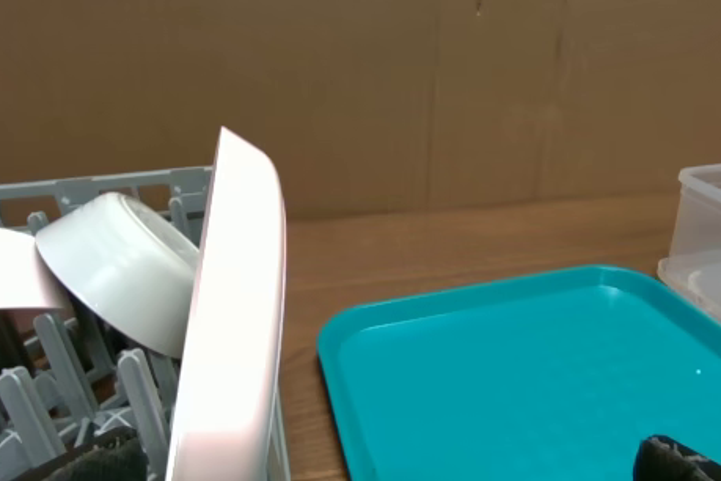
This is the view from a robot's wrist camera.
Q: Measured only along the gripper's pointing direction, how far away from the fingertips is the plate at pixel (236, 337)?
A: 2.7 centimetres
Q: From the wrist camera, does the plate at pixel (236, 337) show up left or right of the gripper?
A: Left
